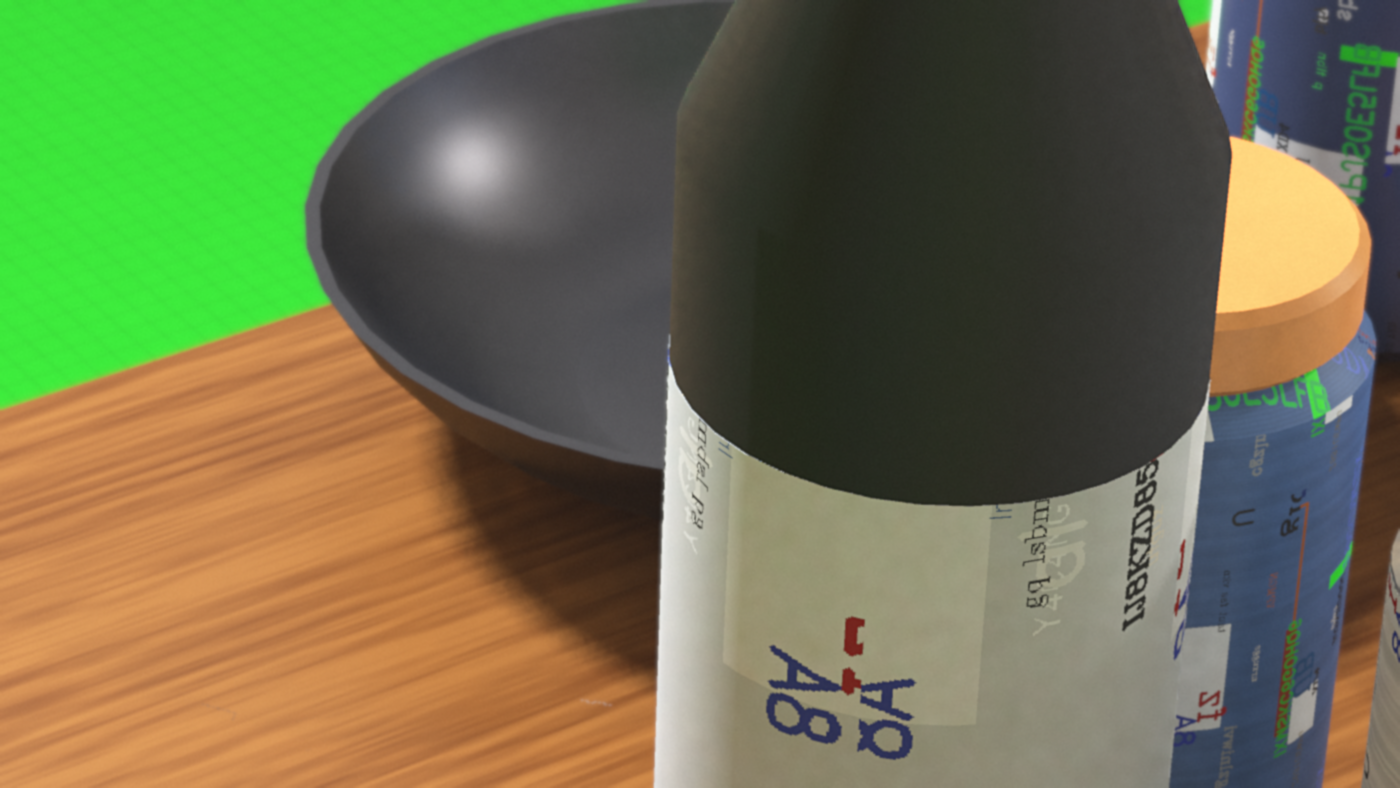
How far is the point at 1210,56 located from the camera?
0.974 m

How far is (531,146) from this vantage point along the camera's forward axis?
0.998m

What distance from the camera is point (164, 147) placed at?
266.9 centimetres

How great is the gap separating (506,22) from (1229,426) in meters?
2.074

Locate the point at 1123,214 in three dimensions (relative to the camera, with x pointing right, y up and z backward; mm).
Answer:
(55, 24, -645)

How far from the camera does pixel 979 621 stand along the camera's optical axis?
670 millimetres

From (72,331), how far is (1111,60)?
1901 mm

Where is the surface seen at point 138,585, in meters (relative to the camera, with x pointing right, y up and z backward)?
(-0.103, -0.035, -0.901)

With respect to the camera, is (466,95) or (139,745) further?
(466,95)

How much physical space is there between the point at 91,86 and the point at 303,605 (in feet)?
6.096

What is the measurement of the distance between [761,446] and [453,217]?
320mm

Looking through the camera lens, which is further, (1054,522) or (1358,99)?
(1358,99)

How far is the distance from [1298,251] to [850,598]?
0.406ft

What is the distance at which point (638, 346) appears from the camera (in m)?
0.969

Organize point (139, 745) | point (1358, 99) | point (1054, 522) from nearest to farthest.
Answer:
point (1054, 522), point (139, 745), point (1358, 99)

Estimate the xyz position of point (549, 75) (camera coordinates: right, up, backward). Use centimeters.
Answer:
(-3.1, 6.5, -100.3)

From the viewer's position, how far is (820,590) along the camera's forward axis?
67.1cm

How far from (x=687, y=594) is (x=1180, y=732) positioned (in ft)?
0.385

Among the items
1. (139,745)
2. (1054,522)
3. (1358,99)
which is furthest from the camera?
(1358,99)

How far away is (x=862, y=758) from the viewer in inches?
26.89

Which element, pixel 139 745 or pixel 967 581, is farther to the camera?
pixel 139 745

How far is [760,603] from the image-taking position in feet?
2.226

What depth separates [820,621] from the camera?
0.674 meters
